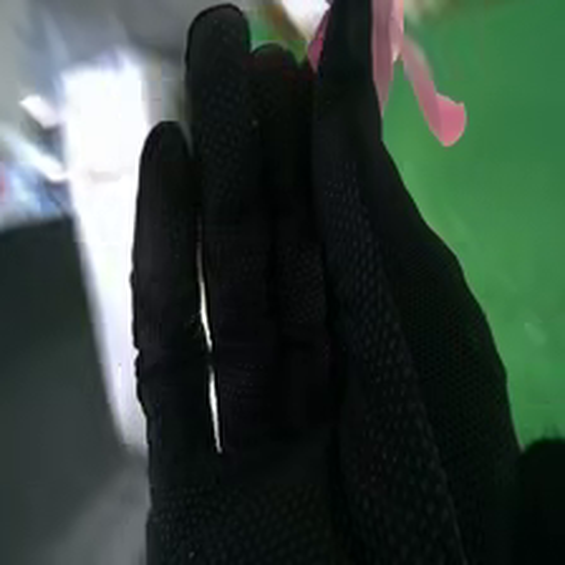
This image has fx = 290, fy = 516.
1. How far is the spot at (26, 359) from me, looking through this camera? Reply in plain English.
I'd estimate 20.7 in.
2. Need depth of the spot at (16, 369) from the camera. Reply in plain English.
I'd estimate 20.3 in.
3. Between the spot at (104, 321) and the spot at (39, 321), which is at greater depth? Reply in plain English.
the spot at (104, 321)
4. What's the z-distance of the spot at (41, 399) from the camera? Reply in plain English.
21.4 in or so.
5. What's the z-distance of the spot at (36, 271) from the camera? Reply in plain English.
Roughly 21.5 in.
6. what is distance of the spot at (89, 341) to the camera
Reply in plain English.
Depth: 24.3 in.
